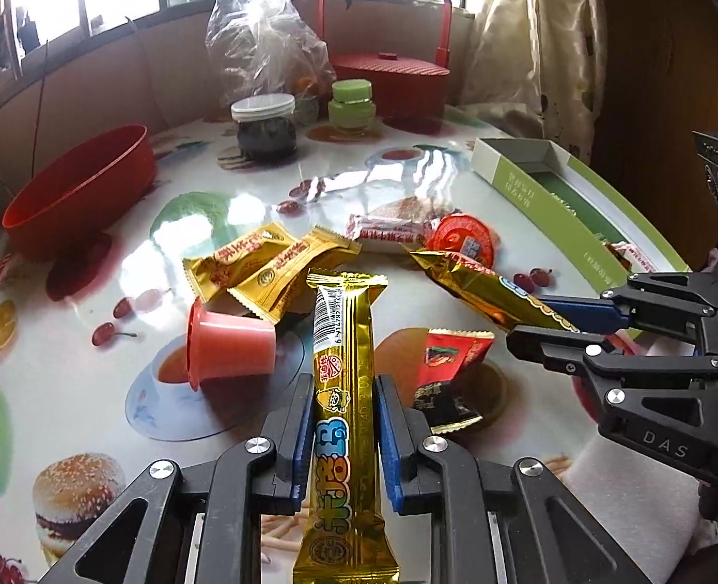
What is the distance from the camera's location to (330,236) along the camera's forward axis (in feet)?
0.666

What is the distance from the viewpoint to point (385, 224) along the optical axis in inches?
8.37

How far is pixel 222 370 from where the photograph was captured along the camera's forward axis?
0.425 ft

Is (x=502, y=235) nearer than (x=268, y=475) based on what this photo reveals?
No

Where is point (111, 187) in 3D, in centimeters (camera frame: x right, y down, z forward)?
(-23.2, -10.2, 22.1)

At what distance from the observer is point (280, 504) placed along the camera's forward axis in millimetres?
62

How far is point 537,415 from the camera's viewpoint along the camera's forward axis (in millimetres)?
147

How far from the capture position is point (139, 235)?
22.5 cm

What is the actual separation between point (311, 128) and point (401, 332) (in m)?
0.316

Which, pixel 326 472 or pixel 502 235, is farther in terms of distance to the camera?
pixel 502 235

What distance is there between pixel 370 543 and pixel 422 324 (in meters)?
0.126

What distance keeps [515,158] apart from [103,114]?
0.615m

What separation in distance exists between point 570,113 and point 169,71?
0.833 meters

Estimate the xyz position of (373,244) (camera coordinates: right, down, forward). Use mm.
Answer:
(10, -32, 212)

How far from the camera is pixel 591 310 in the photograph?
0.431ft

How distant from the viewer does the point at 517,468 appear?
0.213 feet

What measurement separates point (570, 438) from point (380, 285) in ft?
0.462

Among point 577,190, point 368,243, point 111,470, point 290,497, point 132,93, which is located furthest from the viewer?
point 132,93

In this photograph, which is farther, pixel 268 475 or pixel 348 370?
pixel 348 370

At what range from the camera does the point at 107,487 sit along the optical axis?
0.102 m

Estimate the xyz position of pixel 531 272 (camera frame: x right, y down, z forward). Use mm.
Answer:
(133, -16, 217)

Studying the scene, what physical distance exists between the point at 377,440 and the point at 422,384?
51 mm

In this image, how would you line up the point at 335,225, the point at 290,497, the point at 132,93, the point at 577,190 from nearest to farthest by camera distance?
1. the point at 290,497
2. the point at 335,225
3. the point at 577,190
4. the point at 132,93
